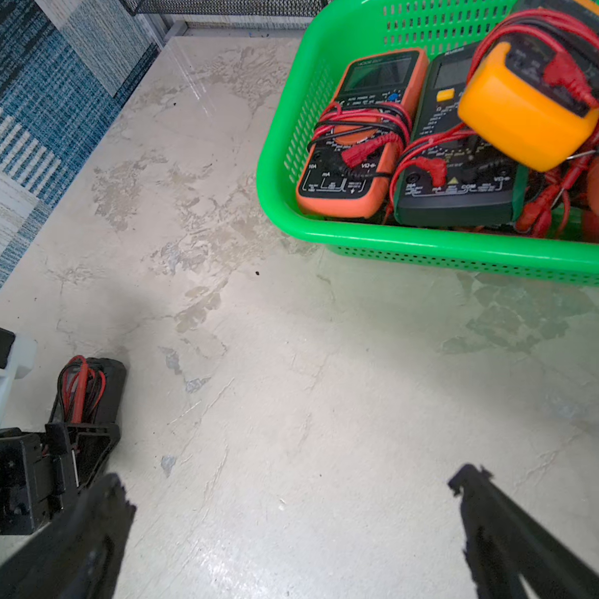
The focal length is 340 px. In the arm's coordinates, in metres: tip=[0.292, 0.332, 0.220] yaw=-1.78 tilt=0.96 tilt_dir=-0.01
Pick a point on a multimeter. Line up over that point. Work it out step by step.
Multimeter: at (94, 383)
Spot straight below the gripper: (364, 491)
Offset right in the picture ≈ -0.250 m
Offset up in the picture ≈ 0.086 m
Picture right, in the arm's axes = (cos(yaw), sin(yaw)) = (cos(-1.78), sin(-1.78)) = (-0.208, -0.978)
Picture up, in the arm's axes = (-sin(yaw), cos(yaw)) = (0.978, -0.208)
Move = offset right * picture right + offset up * picture up = -0.250 * (-0.208, -0.978) + 0.086 * (0.978, -0.208) = (0.136, 0.227) m
Goal = tip + move = (0.292, 0.332) + (0.136, 0.227) = (0.428, 0.559) m
Distance to move = sqrt(0.136^2 + 0.227^2) = 0.265 m
Lined up to begin with (within 0.02 m)? 0.265 >= 0.02, so no
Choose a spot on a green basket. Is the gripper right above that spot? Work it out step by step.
Green basket: at (443, 245)
Spot straight below the gripper: (364, 491)
Offset right in the picture ≈ 0.072 m
Offset up in the picture ≈ 0.133 m
Picture right, in the arm's axes = (cos(yaw), sin(yaw)) = (cos(-1.78), sin(-1.78)) = (-0.208, -0.978)
Picture up, in the arm's axes = (-sin(yaw), cos(yaw)) = (0.978, -0.208)
Move = offset right * picture right + offset up * picture up = 0.072 * (-0.208, -0.978) + 0.133 * (0.978, -0.208) = (0.115, -0.098) m
Goal = tip + move = (0.292, 0.332) + (0.115, -0.098) = (0.407, 0.234) m
Distance to move = sqrt(0.115^2 + (-0.098)^2) = 0.151 m
Lined up (within 0.02 m)? 0.151 >= 0.02, so no
